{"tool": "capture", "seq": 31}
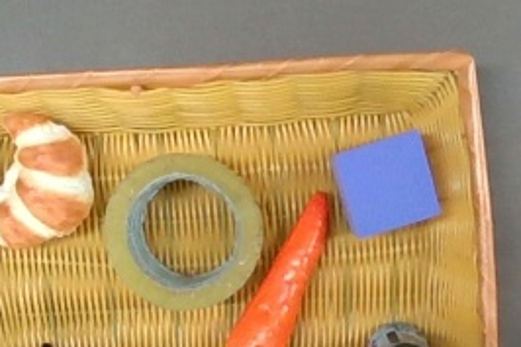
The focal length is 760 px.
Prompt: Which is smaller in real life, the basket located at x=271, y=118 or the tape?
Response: The tape.

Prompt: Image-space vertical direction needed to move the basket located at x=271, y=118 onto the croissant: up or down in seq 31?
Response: Down.

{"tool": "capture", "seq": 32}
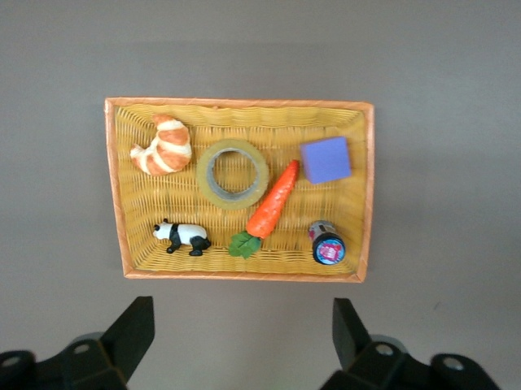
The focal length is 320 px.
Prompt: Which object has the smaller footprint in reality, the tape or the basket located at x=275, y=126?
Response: The tape.

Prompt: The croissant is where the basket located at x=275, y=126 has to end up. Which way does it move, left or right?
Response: Left.

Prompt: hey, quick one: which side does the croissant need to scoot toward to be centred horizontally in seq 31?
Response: Right.

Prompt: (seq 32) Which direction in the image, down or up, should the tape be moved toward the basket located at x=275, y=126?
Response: Up.

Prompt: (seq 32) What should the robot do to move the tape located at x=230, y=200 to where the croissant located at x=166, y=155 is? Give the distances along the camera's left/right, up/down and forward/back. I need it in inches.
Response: 3.7 inches to the left, 2.8 inches up, 0.7 inches back.

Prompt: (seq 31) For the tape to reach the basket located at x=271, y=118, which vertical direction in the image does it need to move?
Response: Up.

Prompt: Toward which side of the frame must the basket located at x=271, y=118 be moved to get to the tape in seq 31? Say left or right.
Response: Left.

